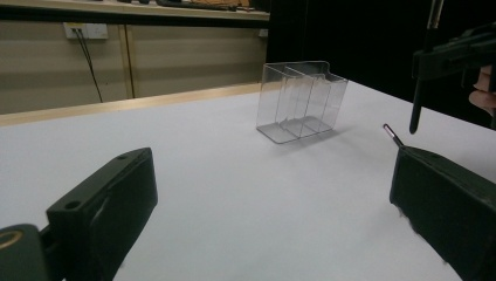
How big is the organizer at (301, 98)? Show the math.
Physical size ≈ 11.7 cm
Edge pixels: (301, 62), (301, 137)
Apparent size = 137 − 62 = 75 px
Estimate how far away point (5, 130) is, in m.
0.320
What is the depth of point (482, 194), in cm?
6.0
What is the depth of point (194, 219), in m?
0.232
